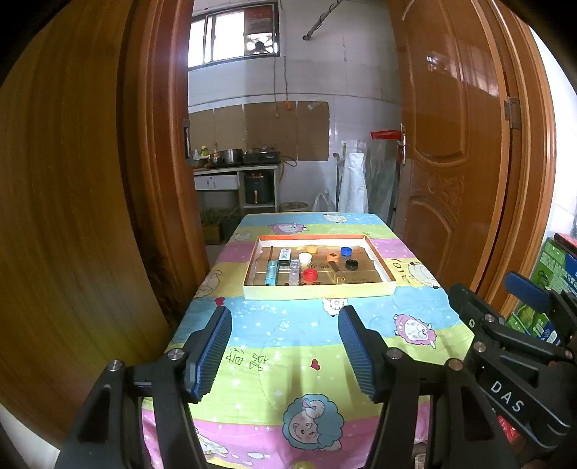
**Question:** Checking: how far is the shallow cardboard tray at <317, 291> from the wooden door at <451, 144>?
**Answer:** ~0.786 metres

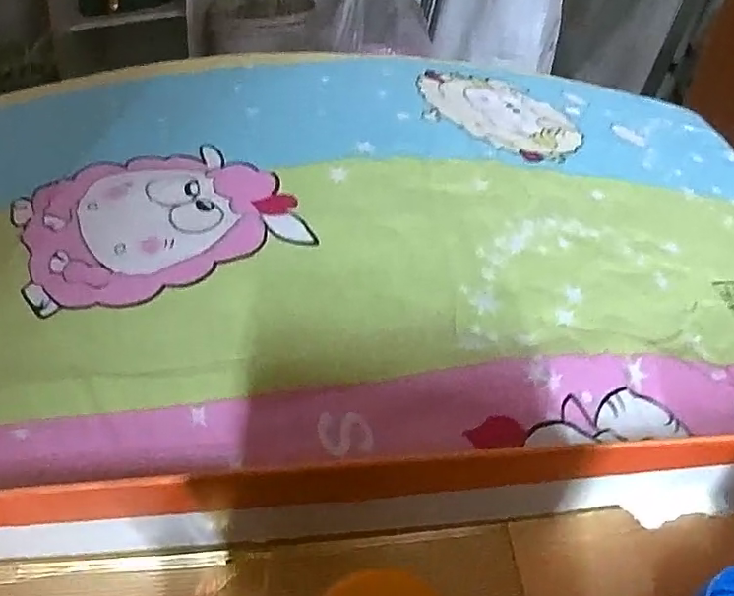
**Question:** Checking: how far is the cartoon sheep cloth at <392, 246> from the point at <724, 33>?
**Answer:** ~0.841 metres

